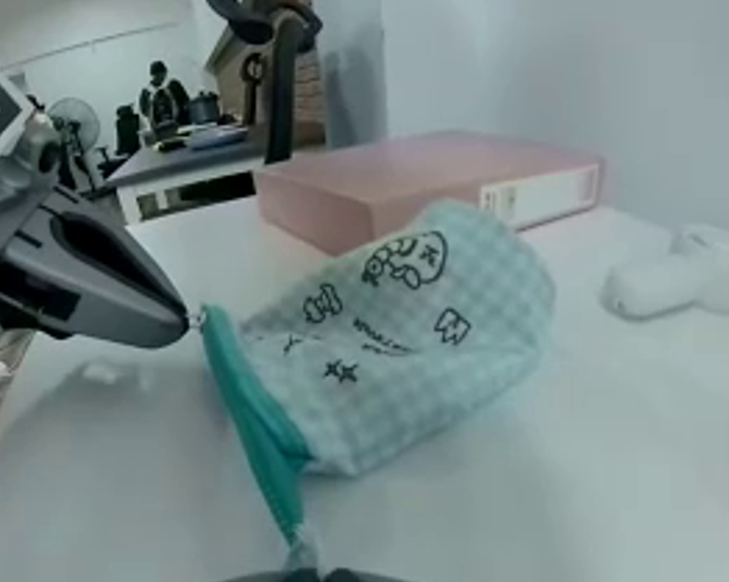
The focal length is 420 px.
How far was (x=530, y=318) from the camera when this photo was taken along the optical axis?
19.8 centimetres

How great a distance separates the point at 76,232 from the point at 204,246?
0.22 m

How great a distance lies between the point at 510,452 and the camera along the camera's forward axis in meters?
0.17

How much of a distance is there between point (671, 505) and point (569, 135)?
1.980 feet

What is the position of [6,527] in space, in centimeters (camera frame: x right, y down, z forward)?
(-16.7, 10.4, 13.6)

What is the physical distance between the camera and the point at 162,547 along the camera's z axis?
0.442ft

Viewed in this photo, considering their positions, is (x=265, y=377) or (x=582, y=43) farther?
(x=582, y=43)

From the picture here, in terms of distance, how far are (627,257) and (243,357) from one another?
34.1 centimetres

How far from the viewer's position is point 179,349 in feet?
0.85

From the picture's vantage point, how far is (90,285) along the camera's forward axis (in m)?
0.18

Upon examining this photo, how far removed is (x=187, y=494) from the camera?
158 mm

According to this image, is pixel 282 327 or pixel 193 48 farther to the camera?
pixel 193 48

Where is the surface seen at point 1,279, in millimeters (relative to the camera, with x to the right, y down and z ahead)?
(-175, -12, 165)

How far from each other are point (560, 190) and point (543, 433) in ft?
1.06

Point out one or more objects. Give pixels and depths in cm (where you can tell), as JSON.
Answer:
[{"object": "pouch", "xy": [407, 335], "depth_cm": 22.3}, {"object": "teal band", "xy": [257, 446]}]

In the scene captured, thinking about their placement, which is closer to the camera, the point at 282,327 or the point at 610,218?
the point at 282,327

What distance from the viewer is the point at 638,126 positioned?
0.50m

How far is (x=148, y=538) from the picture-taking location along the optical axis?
13.7 centimetres
